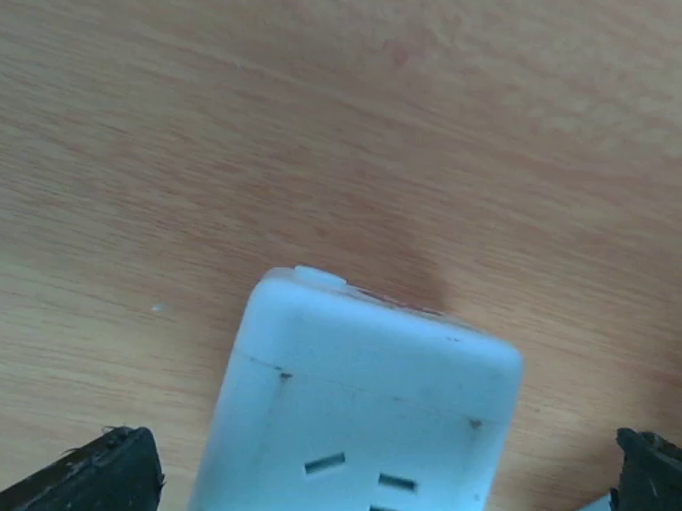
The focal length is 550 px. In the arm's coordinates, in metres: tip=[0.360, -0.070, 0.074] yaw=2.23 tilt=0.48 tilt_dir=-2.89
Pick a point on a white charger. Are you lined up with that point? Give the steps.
White charger: at (363, 412)
Spot straight below the gripper: (379, 454)
Gap right in the image ≈ -0.002 m
Gap up in the image ≈ 0.008 m
Image right, in the arm's axes = (cos(yaw), sin(yaw)) = (cos(2.23), sin(2.23)) = (-0.612, 0.790)
Image up, in the arm's axes = (-sin(yaw), cos(yaw)) = (-0.790, -0.612)
Move = gap right · image right + gap up · image up = -0.002 · (-0.612, 0.790) + 0.008 · (-0.790, -0.612) = (-0.005, -0.006) m
Target = tip + move = (0.360, -0.070) + (-0.005, -0.006) = (0.355, -0.076) m
Distance to move = √((-0.005)² + (-0.006)²) = 0.008 m
Lined up (within 0.02 m)? 0.008 < 0.02, so yes
